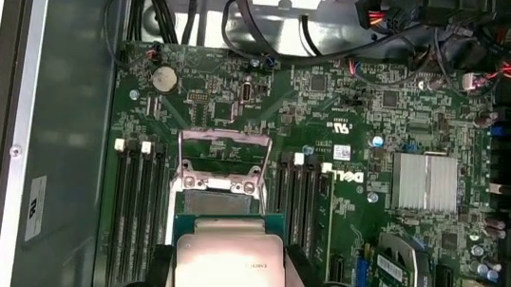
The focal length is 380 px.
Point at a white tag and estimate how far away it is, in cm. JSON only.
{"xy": [39, 183], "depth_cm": 18.7}
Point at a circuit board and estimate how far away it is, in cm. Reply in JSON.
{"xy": [315, 110], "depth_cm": 30.0}
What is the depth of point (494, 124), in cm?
29.3
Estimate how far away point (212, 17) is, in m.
0.32
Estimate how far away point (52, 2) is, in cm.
16.4
